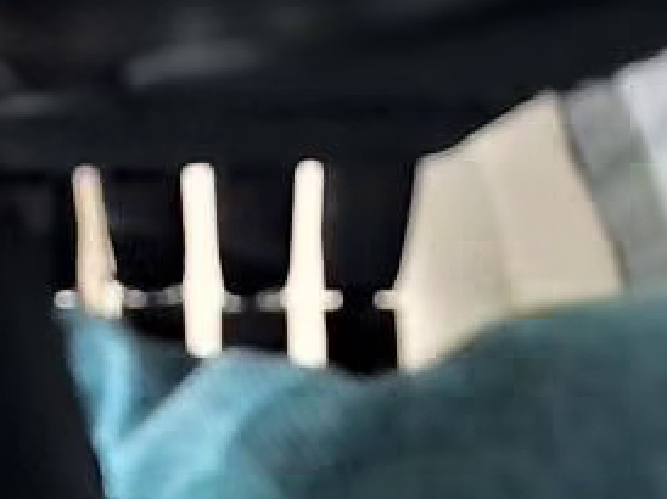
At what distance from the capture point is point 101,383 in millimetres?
124

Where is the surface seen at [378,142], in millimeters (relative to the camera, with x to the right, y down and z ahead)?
(4, -11, 76)

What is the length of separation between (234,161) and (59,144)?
1.8 cm

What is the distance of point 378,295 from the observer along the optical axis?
0.143m

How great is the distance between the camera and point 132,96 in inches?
2.44

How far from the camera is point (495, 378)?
0.111 meters

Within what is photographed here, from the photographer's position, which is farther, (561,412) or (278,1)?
(561,412)

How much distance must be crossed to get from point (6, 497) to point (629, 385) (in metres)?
0.087

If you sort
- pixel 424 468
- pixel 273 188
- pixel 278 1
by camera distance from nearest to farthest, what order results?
pixel 278 1 → pixel 424 468 → pixel 273 188

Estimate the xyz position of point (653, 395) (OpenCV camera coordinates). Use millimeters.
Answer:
(45, 21, 111)

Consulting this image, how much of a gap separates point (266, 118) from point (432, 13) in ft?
0.059

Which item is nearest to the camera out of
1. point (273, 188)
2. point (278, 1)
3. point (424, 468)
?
point (278, 1)

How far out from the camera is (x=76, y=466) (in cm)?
7.6

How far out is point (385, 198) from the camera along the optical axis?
0.430 ft

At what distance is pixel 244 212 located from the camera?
0.133m

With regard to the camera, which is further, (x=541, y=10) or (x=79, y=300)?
(x=79, y=300)

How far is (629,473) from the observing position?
0.107 m

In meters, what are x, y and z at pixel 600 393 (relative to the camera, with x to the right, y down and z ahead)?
(0.038, 0.021, 0.111)

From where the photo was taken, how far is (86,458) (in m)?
0.078

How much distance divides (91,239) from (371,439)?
0.061 m

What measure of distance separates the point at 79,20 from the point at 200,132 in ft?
0.062

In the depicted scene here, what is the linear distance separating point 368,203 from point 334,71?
0.232ft
